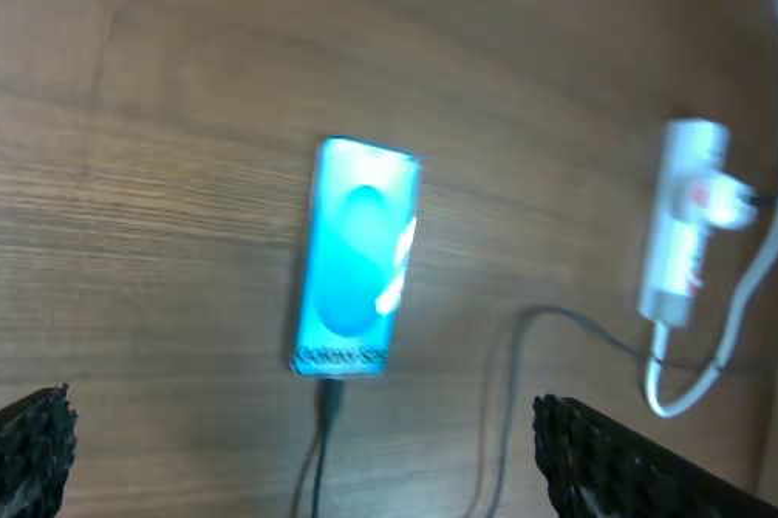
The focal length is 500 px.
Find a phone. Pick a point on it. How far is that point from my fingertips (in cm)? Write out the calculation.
Where the fingertips would meet: pixel (310, 418), depth ≈ 9.5 cm
Phone: pixel (367, 175), depth ≈ 30.9 cm
Ahead = object depth − fingertip depth = 30.9 − 9.5 = 21.4 cm
Right of the fingertips ≈ 3.3 cm
Down from the fingertips ≈ -7.4 cm
Straight-line distance = √(ahead² + right² + down²) = √(21.4² + 3.3² + (-7.4)²) = 22.9 cm
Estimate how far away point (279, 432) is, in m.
0.305
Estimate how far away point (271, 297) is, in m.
0.293
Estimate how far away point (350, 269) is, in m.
0.309
